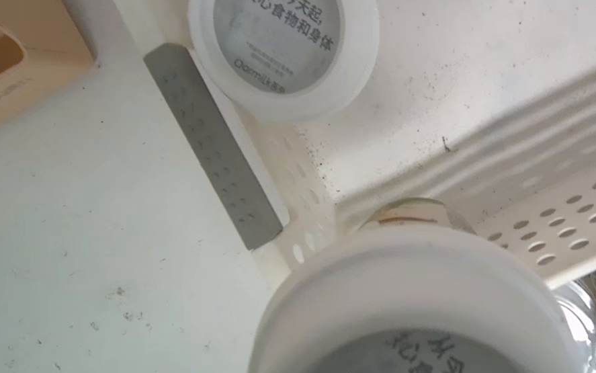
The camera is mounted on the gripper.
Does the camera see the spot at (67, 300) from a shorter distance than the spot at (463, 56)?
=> Nope
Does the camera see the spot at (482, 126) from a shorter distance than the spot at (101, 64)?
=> Yep
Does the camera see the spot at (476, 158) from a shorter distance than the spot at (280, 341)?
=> Nope
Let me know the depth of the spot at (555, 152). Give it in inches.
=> 8.6 inches
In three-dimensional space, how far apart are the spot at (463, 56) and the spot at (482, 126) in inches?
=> 1.4 inches
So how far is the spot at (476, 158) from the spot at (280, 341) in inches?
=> 7.1 inches
